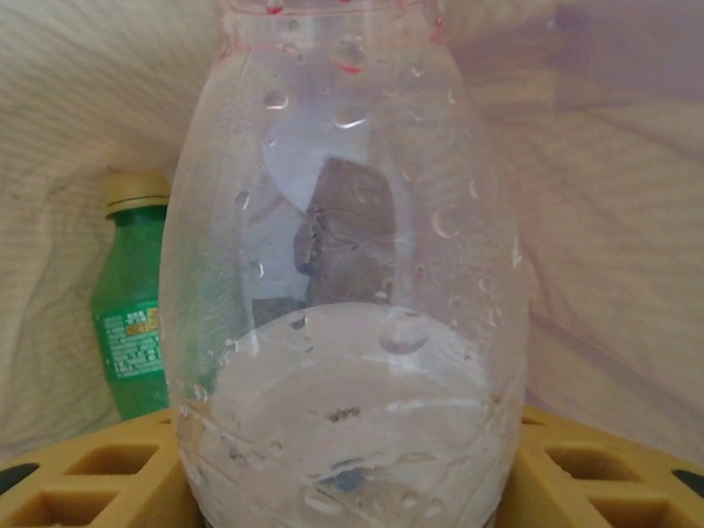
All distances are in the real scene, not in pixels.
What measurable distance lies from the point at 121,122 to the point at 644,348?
8.26 inches

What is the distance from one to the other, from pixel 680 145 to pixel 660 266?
30mm

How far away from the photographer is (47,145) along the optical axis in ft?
0.570

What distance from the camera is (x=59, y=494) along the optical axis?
5.9 centimetres

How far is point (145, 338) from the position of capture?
186 millimetres

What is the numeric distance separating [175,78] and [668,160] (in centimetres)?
15.9

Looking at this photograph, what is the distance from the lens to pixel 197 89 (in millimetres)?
175

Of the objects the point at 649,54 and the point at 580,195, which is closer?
the point at 649,54

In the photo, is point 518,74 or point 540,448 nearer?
point 540,448

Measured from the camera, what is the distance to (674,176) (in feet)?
0.305

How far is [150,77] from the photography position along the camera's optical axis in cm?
15.9

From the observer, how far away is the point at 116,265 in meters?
0.200

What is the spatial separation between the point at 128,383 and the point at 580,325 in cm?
18.1

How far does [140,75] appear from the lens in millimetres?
157

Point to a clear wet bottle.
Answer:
[341,275]

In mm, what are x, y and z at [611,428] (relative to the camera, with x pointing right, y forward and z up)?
(75, 122, -48)

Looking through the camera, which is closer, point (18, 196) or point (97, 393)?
point (18, 196)

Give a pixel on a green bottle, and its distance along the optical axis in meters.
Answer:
(130, 319), 0.187 meters

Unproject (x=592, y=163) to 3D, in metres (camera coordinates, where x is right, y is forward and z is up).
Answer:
(0.067, 0.118, 0.027)
